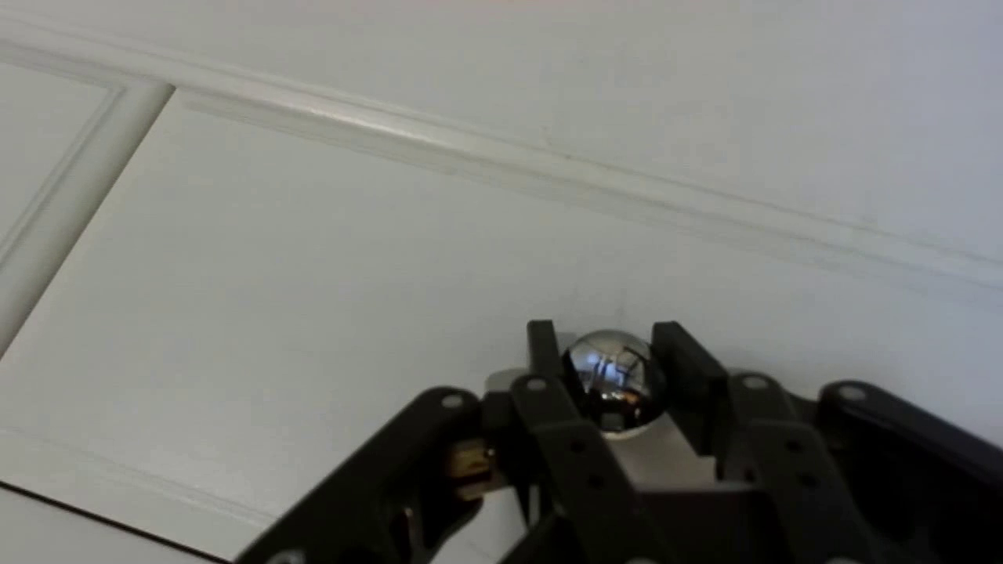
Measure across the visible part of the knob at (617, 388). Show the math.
True size ≈ 2.9 cm
Endpoints: (592, 332), (635, 427)
Apparent size = sqrt((635 - 592)^2 + (427 - 332)^2) = 104 px
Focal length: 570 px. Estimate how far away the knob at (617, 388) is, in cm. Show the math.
Distance = focal length * true size / apparent size = 570 * 2.9 / 104 = 15.9 cm
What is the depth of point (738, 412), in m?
0.111
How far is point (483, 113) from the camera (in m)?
0.224
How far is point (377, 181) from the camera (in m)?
0.215
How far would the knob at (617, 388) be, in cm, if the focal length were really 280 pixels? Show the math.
Distance = focal length * true size / apparent size = 280 * 2.9 / 104 = 7.8 cm
